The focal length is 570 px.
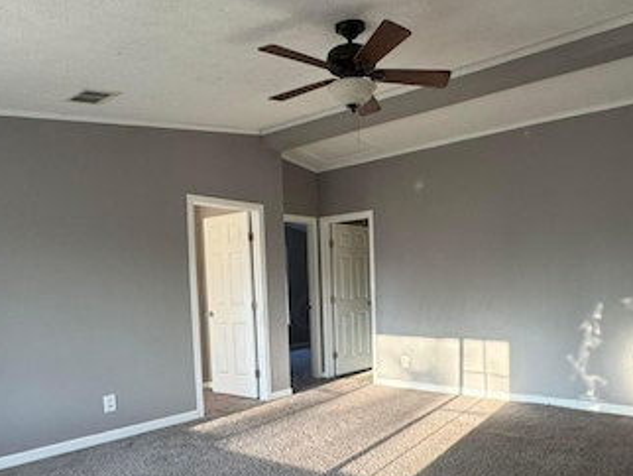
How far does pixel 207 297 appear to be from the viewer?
6.61m

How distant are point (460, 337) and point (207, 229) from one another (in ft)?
10.0

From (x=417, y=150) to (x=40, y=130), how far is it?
3522 millimetres

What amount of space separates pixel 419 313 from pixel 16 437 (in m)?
3.86

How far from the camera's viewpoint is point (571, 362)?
4890 mm

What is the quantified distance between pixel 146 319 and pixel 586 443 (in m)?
3.79

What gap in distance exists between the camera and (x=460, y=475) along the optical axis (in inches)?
134

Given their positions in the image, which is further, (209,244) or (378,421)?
(209,244)

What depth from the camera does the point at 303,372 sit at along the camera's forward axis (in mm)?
7549

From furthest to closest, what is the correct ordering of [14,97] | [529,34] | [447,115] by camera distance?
[447,115]
[14,97]
[529,34]

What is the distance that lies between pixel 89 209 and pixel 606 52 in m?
3.98

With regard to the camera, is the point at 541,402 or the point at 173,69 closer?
the point at 173,69

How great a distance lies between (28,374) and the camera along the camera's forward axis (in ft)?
14.6

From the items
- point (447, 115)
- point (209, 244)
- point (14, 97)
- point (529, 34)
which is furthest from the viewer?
point (209, 244)

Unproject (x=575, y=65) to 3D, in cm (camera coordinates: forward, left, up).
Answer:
(371, -172, 112)

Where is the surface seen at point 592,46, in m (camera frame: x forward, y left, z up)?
(3.51, -1.73, 1.18)

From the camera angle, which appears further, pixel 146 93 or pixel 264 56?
pixel 146 93

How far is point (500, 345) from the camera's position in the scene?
5424 millimetres

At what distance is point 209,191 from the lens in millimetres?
5648

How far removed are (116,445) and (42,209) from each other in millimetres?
1922

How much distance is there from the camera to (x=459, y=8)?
3205 mm

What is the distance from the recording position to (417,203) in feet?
20.3

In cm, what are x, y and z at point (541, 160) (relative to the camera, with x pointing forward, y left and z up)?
(524, -214, 72)
